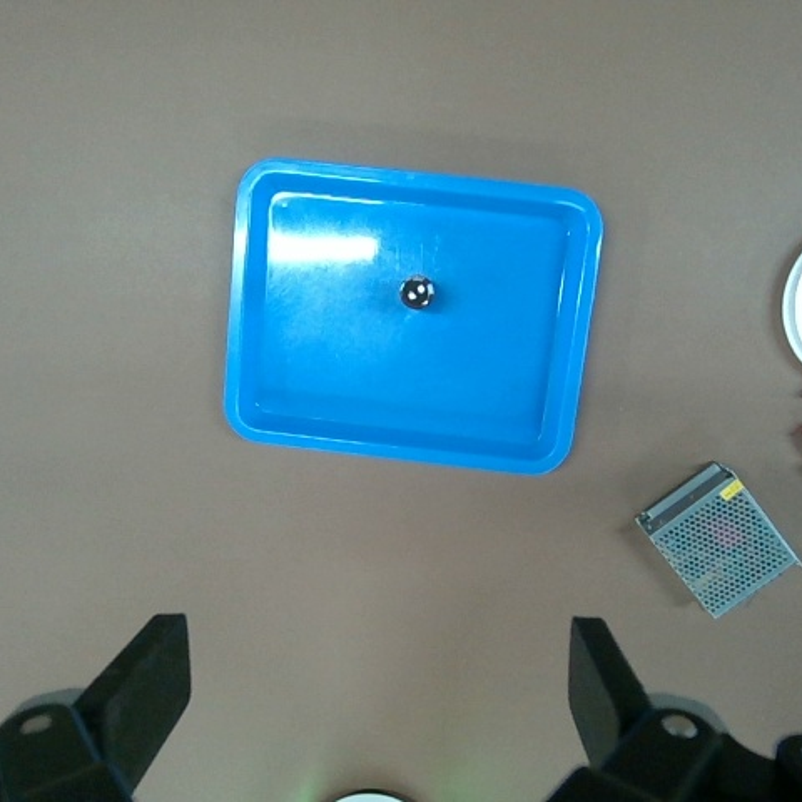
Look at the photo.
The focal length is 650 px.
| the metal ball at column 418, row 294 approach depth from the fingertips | 43.0 centimeters |
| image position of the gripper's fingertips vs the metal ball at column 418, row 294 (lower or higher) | lower |
